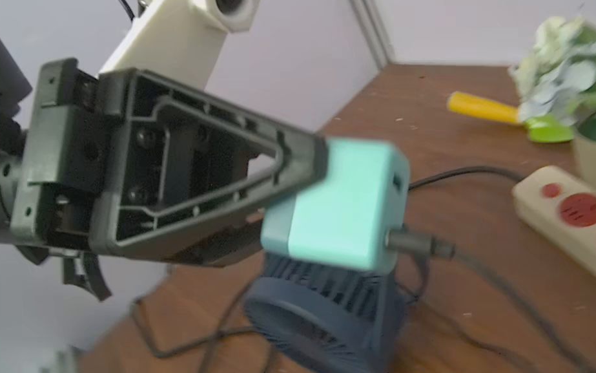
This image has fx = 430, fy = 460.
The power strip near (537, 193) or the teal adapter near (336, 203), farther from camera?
Farther: the power strip

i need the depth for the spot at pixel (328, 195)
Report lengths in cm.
It's roughly 15.4 cm from the lens.

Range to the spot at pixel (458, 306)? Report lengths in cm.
Close to 37.7 cm.

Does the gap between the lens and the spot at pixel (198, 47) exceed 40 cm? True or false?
False

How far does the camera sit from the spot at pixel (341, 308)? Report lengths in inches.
Looks like 12.1 in.

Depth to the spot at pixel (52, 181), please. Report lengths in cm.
Somewhere near 16.6 cm.

